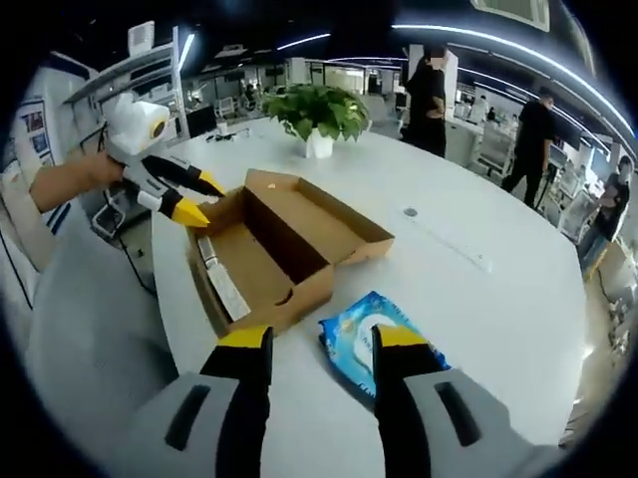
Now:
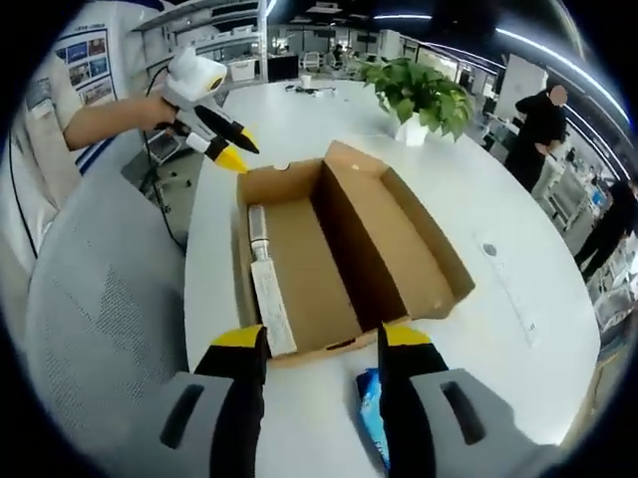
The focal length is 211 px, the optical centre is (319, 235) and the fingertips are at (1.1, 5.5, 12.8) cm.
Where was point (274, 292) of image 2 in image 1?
[228, 283]
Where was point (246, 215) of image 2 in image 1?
[197, 246]
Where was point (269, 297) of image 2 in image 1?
[225, 287]
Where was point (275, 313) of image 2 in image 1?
[231, 295]
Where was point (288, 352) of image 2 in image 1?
[245, 314]
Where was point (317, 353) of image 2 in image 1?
[268, 310]
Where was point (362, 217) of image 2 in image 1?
[285, 219]
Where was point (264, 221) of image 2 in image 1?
[211, 245]
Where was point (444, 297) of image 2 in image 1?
[360, 246]
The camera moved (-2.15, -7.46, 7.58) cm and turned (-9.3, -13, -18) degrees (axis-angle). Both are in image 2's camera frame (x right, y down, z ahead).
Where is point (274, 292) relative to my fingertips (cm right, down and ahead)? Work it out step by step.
Match in image 1: (228, 283)
Lens distortion: small
With the camera's turn undone = (228, 283) rotated by (9.3, 13, 18) degrees = (277, 226)
Shift in y = 226 - 292 = -66 px
Pixels from centre = 226 - 235 = -9 px
Depth = (focal length * move down - pixels from centre * move ahead) / shift = (211 * (-7.46) - (-9) * 7.58) / (-66) = (-1574.06 - (-68.22)) / (-66) = -1505.84 / (-66) = 22.8 cm
Right of the camera ≈ -5.1 cm
Down from the camera ≈ 6.4 cm
From the fingertips = (right, down, depth) - fingertips = (-5.1, 6.4, 22.8) - (1.1, 5.5, 12.8) = (-6.2, 0.9, 10.0) cm
If I closed now, would that point be between the fingertips? no
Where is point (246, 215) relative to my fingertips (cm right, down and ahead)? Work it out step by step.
Match in image 1: (197, 246)
Lens distortion: too large to triangulate
Depth ≈ 33.9 cm
Right of the camera ≈ -12.4 cm
Down from the camera ≈ -3.4 cm
From the fingertips = (right, down, depth) - fingertips = (-12.4, -3.4, 33.9) - (1.1, 5.5, 12.8) = (-13.5, -8.9, 21.1) cm
If I closed now, would that point be between the fingertips? no
